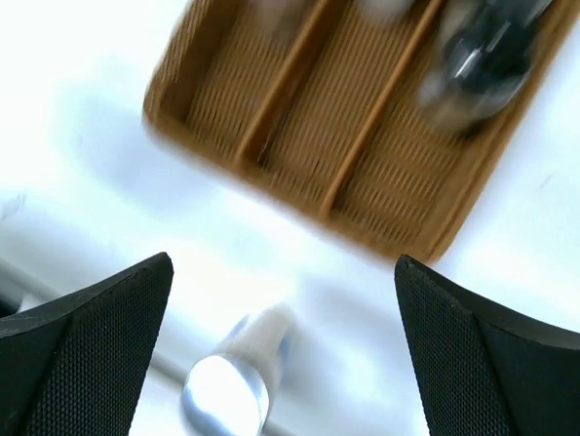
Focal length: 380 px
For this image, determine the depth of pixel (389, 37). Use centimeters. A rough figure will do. 37
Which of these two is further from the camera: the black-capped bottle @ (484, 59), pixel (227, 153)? pixel (227, 153)
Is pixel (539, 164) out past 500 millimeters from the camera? Nope
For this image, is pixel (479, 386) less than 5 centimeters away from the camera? Nope
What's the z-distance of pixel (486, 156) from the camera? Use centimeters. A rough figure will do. 31
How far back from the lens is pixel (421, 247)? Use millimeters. 324
